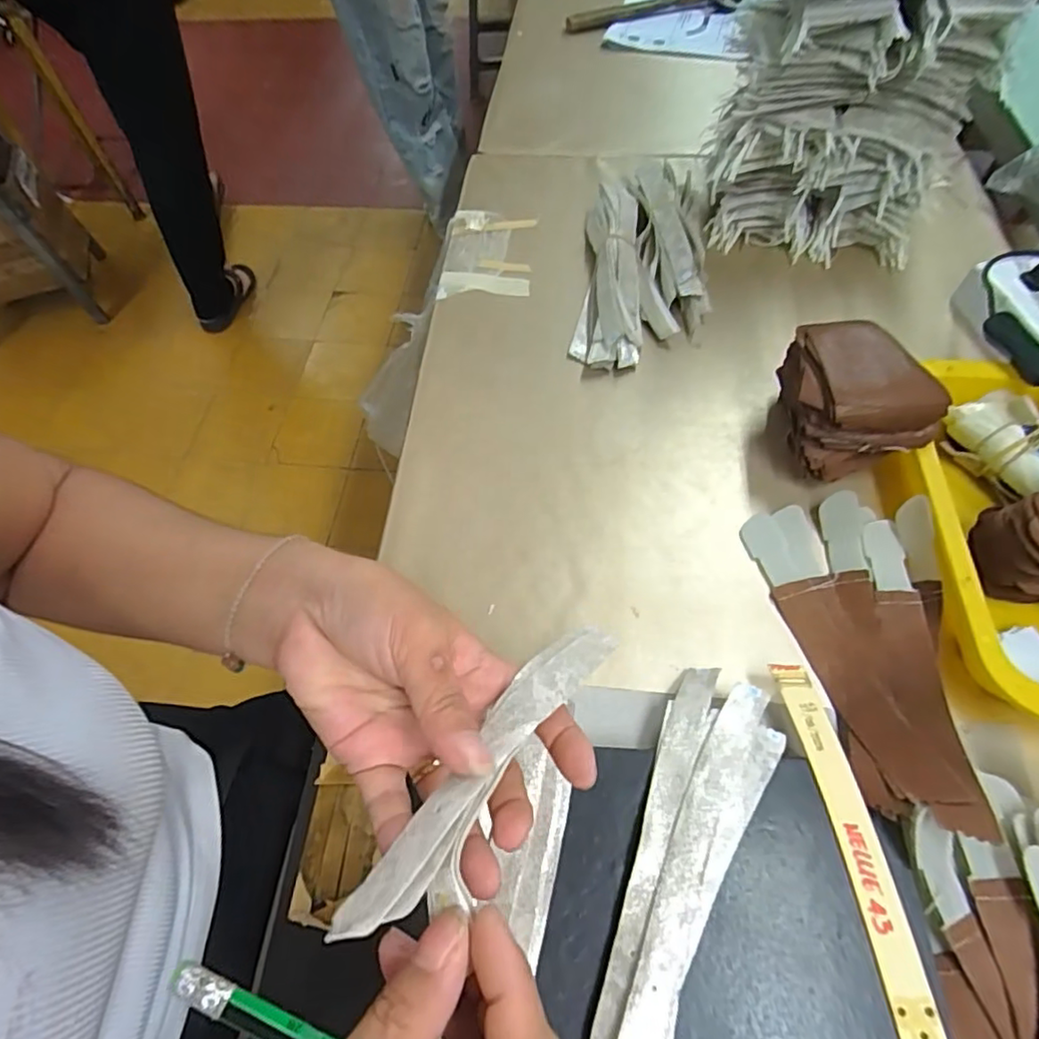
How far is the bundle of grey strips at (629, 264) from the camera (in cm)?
54.5
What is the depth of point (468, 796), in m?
0.23
